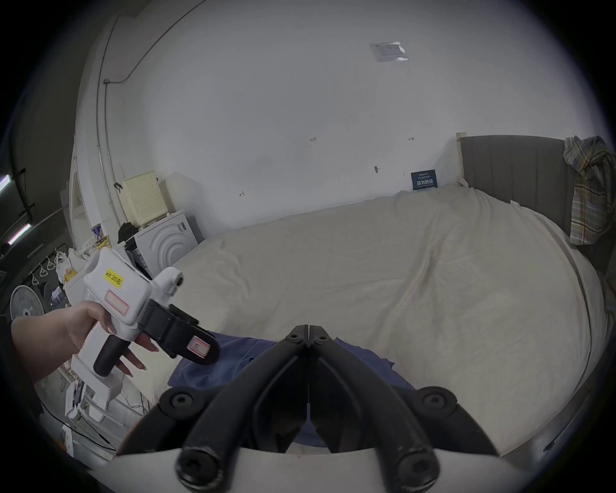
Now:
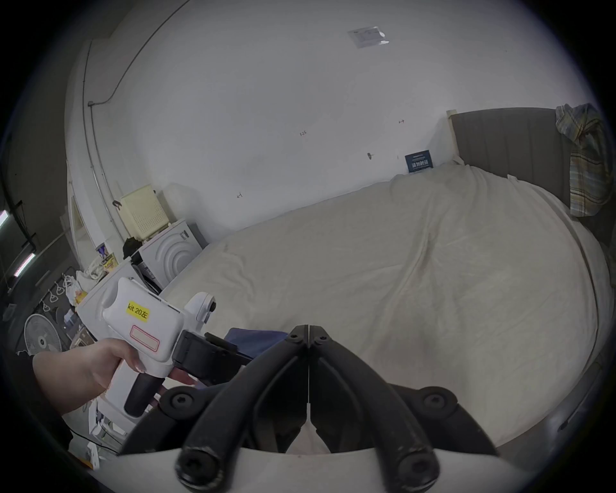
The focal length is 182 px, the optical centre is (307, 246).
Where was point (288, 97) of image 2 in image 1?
[303, 102]
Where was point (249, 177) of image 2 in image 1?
[253, 177]
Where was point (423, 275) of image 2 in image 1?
[424, 291]
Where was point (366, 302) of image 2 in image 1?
[366, 313]
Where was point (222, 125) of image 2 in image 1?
[234, 121]
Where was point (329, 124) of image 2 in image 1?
[341, 133]
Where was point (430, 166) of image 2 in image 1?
[435, 185]
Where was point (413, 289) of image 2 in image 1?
[414, 303]
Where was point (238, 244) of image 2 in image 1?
[236, 243]
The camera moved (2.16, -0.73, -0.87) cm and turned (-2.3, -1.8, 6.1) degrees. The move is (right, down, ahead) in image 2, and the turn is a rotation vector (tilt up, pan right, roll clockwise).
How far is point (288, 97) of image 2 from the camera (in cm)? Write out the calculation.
In image 1: (303, 102)
Lens distortion: too large to triangulate
Depth ≈ 89.4 cm
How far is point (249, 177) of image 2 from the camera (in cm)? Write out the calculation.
In image 1: (253, 177)
Lens distortion: small
Without the rotation = (253, 177) rotated by (2.3, 1.8, -6.1) degrees = (251, 175)
Shift in x = 251 - 249 = 2 px, too small to triangulate
Depth ≈ 123.8 cm
